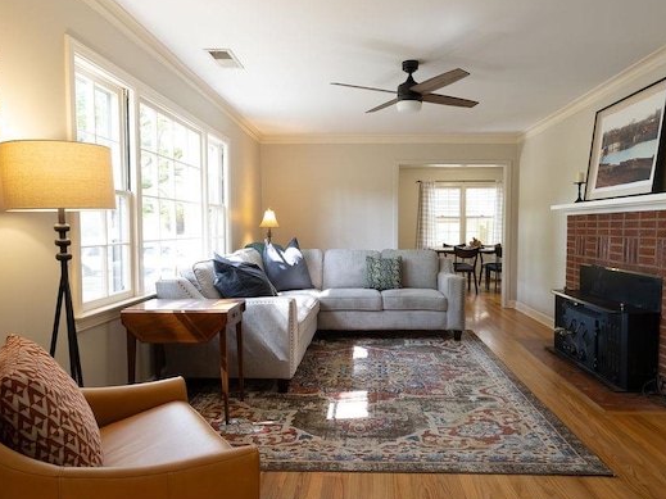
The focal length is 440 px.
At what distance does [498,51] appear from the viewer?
324cm

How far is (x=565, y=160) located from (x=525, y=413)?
10.4 ft

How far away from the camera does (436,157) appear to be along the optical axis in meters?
6.32

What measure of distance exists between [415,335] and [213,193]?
8.69 ft

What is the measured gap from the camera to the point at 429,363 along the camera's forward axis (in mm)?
3725

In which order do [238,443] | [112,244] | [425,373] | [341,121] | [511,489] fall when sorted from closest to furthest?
1. [511,489]
2. [238,443]
3. [112,244]
4. [425,373]
5. [341,121]

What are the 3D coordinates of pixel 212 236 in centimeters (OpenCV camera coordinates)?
(-125, -13, 472)

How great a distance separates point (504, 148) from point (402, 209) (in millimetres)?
2992

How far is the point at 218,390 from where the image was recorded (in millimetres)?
3220

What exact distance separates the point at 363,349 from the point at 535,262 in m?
2.73

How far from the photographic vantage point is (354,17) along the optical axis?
277 centimetres

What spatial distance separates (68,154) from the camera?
183 centimetres

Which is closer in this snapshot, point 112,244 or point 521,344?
point 112,244

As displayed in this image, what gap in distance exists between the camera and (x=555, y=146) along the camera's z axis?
16.4ft

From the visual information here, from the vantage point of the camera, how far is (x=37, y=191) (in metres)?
1.80

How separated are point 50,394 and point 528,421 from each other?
244 centimetres

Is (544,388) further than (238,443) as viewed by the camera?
Yes

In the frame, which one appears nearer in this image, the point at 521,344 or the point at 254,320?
the point at 254,320

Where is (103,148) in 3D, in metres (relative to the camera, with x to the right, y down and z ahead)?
(-0.97, -0.43, 1.95)

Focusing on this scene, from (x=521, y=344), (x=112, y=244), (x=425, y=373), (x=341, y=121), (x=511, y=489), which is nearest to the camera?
(x=511, y=489)

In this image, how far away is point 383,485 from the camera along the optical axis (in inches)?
78.3

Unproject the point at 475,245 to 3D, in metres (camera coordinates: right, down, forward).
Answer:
(2.75, -0.07, 8.38)

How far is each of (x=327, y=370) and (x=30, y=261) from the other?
7.18ft
